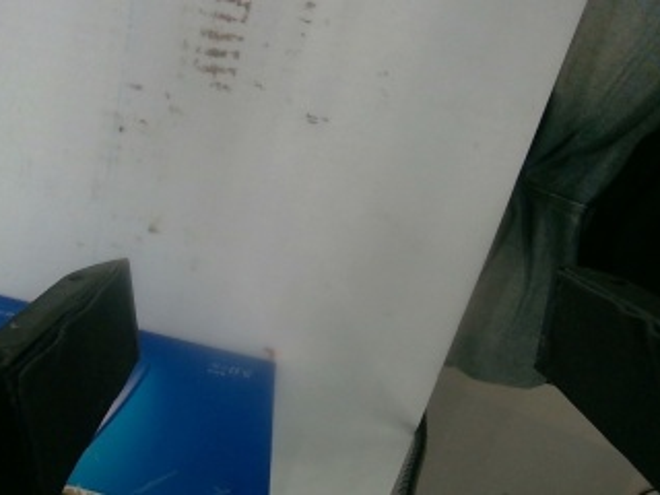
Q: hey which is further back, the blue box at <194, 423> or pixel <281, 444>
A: pixel <281, 444>
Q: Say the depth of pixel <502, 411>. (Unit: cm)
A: Maybe 124.2 cm.
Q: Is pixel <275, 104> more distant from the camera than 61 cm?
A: no
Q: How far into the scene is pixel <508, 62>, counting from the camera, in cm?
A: Roughly 33.0 cm.
